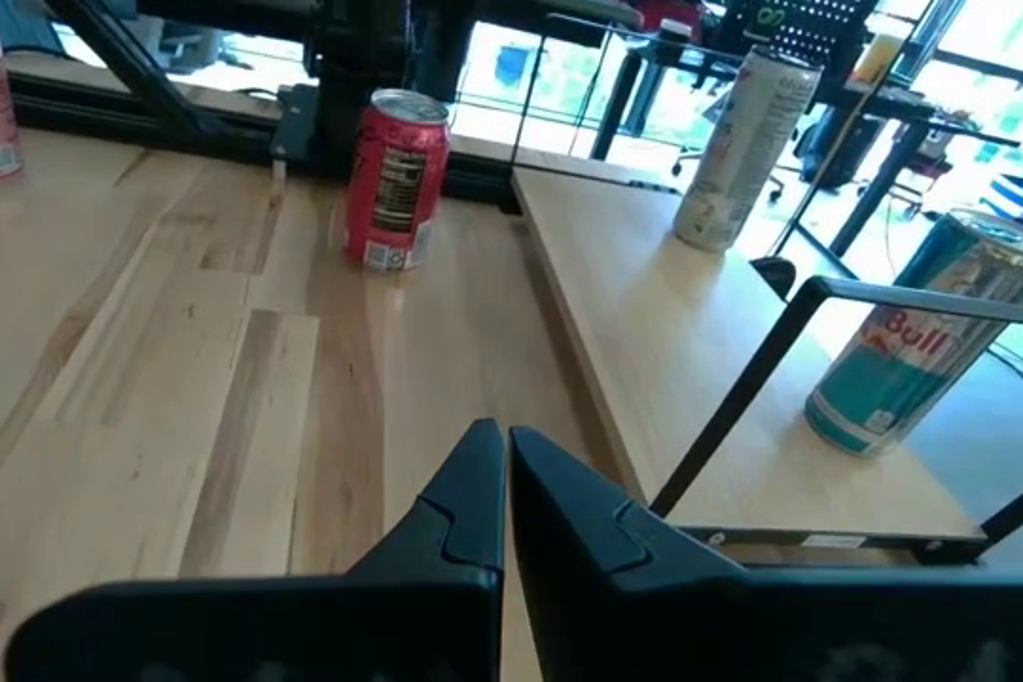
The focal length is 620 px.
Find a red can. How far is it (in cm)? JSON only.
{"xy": [404, 120], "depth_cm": 40.0}
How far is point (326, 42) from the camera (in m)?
0.51
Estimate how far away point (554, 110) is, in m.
3.45
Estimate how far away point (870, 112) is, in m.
2.27
